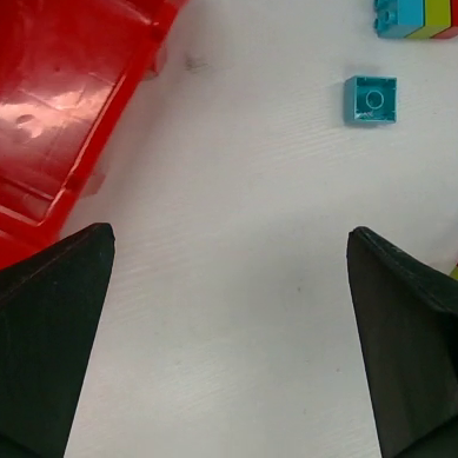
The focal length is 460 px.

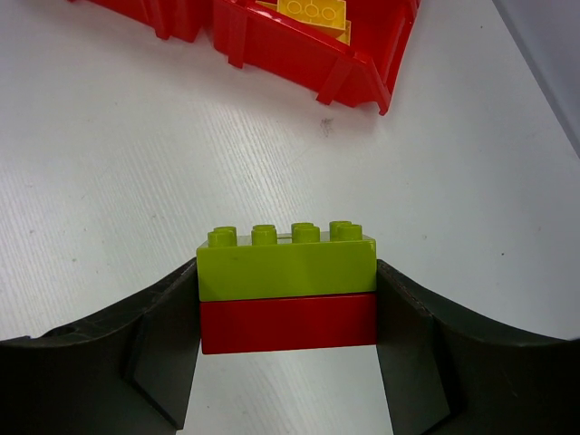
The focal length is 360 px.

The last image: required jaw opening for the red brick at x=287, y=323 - 19 mm
